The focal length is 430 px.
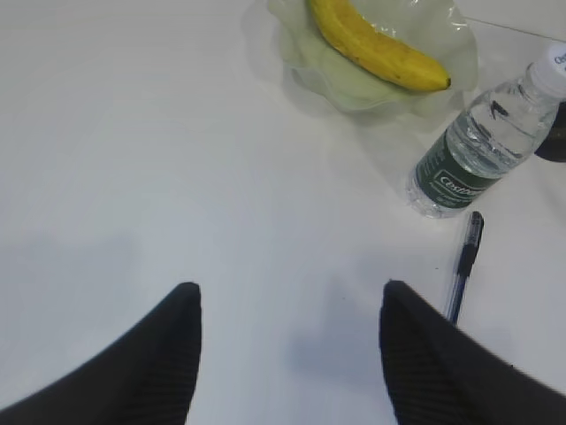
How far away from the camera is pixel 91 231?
1.154ft

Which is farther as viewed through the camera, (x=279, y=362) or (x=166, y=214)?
(x=166, y=214)

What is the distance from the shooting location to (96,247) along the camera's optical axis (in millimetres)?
347

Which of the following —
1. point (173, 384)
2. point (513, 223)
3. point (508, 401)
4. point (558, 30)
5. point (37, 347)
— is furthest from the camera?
point (558, 30)

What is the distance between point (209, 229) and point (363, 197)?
0.15 m

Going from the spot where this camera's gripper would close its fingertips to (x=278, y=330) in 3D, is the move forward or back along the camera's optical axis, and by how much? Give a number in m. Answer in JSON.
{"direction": "forward", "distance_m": 0.218}

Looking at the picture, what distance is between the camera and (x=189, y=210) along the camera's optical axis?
0.37 meters

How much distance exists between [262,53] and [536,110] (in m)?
0.28

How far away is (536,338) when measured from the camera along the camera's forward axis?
1.217 feet

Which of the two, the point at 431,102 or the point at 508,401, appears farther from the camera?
the point at 431,102

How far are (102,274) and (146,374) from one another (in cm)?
28.8

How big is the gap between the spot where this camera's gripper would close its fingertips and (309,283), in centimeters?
24.4

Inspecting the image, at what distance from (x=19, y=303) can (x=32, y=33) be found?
27.4cm

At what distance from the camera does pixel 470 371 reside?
0.08 metres

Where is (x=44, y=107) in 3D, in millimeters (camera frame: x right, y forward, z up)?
(-217, 399, 82)

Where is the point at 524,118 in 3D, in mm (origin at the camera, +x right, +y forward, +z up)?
(162, 295, 54)

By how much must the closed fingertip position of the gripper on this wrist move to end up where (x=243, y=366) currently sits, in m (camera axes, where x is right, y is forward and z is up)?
(-0.032, 0.203, -0.092)

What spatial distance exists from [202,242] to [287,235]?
0.241 feet

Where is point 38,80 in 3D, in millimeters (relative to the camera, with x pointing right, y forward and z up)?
(-230, 412, 111)

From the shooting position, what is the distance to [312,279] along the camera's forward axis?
36.3 centimetres

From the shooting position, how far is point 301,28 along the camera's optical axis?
480mm

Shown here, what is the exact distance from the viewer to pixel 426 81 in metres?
0.44

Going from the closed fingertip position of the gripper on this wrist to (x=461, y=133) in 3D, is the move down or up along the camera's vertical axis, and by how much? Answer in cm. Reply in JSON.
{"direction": "up", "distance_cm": 8.1}

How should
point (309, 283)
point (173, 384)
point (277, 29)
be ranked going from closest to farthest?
point (173, 384) → point (309, 283) → point (277, 29)

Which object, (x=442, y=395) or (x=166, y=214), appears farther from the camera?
(x=166, y=214)

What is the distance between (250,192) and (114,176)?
4.65 inches

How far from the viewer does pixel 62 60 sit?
0.43 metres
